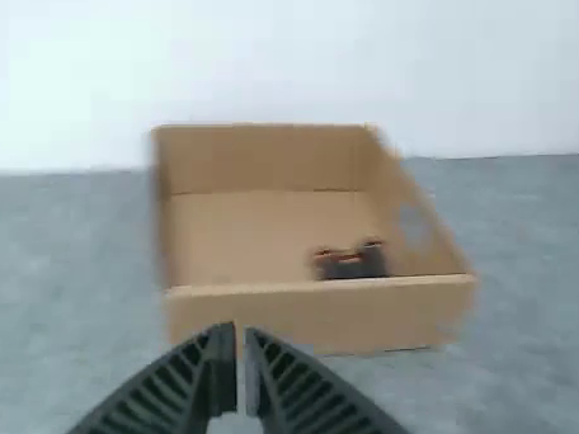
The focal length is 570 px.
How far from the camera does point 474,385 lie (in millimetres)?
376

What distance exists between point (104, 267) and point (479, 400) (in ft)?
0.897

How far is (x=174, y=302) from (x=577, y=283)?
0.338m

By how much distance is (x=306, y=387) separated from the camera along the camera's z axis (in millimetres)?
109

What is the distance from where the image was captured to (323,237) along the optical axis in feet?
1.556

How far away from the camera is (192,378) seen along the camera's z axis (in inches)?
4.42

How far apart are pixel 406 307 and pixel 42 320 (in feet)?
0.772

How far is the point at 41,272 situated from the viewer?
0.401 meters

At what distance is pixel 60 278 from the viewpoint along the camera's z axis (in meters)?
0.399

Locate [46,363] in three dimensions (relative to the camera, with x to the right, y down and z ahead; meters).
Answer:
(-0.148, 0.089, 0.342)

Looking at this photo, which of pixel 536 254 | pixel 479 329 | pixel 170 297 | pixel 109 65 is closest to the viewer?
pixel 170 297

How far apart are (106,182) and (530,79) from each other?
42.7 cm

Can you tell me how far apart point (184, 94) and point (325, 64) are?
128mm

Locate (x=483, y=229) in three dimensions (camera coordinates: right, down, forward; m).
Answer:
(0.172, 0.011, 0.518)

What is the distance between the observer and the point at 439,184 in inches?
22.36

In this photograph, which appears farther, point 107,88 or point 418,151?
point 418,151

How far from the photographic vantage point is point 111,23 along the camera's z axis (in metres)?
0.443

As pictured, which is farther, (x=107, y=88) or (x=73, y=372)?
(x=107, y=88)

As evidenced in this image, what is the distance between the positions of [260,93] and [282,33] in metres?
0.055

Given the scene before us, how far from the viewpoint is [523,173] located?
0.608 m

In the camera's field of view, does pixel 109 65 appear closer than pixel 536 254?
Yes

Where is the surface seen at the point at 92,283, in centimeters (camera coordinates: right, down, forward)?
(-13.9, 4.7, 39.9)

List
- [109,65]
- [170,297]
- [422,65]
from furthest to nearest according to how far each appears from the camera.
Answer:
[422,65] > [109,65] > [170,297]
